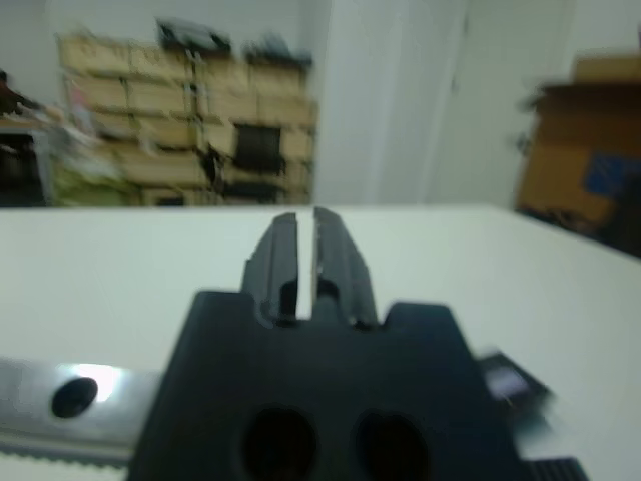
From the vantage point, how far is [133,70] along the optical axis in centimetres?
275.6

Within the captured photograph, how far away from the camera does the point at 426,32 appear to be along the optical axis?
303.6 cm

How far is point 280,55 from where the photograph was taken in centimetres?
309.0

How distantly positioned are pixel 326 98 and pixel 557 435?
3300mm

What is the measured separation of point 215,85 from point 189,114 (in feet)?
1.317

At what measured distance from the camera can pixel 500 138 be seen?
2.595 meters

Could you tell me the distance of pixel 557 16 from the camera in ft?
6.645

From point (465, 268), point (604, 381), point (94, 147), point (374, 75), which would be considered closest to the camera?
point (604, 381)

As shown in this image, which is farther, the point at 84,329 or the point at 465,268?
the point at 465,268

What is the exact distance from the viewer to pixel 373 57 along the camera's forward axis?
302.5cm

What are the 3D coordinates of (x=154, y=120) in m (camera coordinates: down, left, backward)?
(-1.213, 1.503, -2.934)

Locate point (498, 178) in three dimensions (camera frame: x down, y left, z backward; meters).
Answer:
(-0.567, -1.716, -2.625)

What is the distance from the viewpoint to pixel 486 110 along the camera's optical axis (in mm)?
2760

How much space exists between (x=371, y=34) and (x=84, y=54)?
271.0 cm

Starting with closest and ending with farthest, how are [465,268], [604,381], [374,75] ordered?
1. [604,381]
2. [465,268]
3. [374,75]

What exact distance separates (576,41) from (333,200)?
2331mm

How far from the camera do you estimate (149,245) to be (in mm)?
492

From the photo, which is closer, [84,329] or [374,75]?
[84,329]

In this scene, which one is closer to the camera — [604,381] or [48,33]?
[604,381]

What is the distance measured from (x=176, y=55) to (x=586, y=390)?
353.1 cm

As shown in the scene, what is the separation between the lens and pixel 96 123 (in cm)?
281.6

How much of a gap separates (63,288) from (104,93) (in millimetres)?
3217

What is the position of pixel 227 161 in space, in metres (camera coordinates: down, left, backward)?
(-0.837, 0.808, -3.063)
